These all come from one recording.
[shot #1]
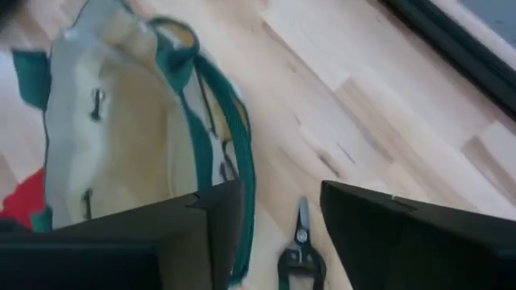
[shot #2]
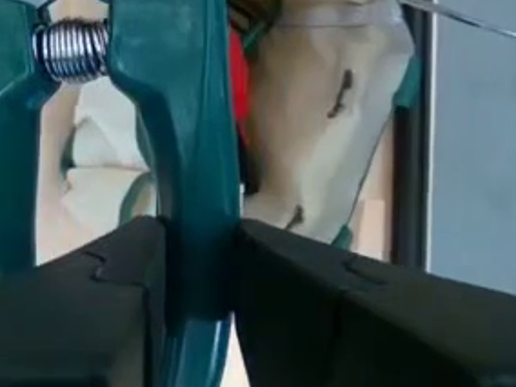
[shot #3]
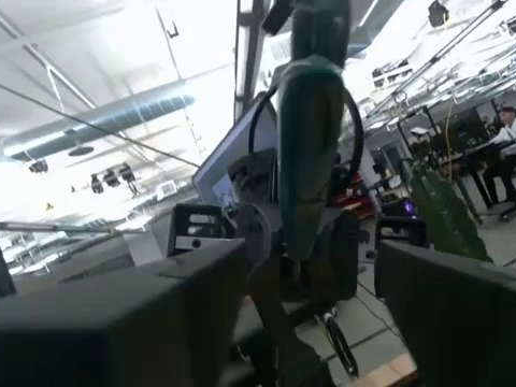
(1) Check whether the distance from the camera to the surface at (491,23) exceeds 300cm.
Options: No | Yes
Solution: Yes
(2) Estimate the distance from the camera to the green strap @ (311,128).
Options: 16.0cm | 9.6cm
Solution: 9.6cm
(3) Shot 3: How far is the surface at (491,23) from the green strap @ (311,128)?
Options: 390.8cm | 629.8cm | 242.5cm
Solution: 629.8cm
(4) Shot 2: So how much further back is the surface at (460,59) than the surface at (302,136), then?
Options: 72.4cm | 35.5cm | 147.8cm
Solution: 147.8cm
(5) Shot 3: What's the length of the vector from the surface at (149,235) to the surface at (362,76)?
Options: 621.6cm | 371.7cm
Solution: 371.7cm
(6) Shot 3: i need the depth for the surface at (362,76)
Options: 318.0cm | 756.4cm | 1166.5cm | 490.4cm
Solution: 490.4cm
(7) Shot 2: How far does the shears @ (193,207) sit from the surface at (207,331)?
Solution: 2.2cm
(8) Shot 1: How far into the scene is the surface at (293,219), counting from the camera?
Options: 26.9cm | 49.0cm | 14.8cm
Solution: 26.9cm
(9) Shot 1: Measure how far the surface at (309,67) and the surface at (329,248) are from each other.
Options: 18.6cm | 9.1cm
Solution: 18.6cm
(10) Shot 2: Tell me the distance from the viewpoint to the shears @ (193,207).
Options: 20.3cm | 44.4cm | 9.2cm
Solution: 9.2cm
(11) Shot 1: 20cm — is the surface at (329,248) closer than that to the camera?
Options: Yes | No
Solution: No
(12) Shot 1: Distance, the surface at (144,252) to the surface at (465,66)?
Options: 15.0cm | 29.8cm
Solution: 29.8cm
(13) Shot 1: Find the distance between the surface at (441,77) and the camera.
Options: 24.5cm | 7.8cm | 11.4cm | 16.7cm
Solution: 24.5cm
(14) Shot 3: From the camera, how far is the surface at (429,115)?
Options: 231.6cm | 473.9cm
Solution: 473.9cm
